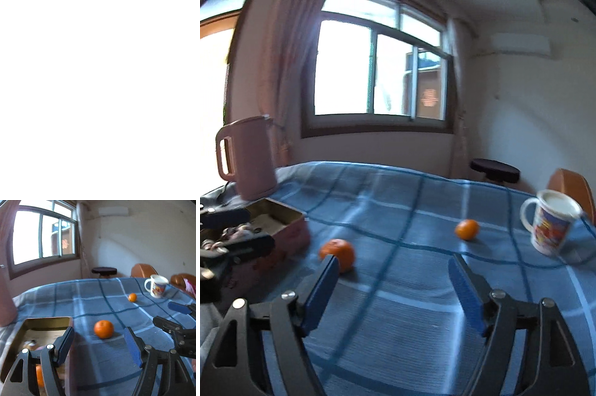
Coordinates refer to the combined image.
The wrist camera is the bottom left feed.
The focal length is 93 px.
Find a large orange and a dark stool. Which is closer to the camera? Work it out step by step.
Large orange: at (104, 329), depth ≈ 20.5 cm
Dark stool: at (104, 271), depth ≈ 200.5 cm
Comparison: 20.5 < 200.5
Closer: large orange
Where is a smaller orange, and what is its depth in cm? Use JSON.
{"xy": [132, 297], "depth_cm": 35.7}
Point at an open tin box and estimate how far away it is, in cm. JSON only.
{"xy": [45, 321], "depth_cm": 21.3}
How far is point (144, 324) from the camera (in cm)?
24.9
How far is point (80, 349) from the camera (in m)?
0.184
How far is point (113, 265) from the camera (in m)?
2.391
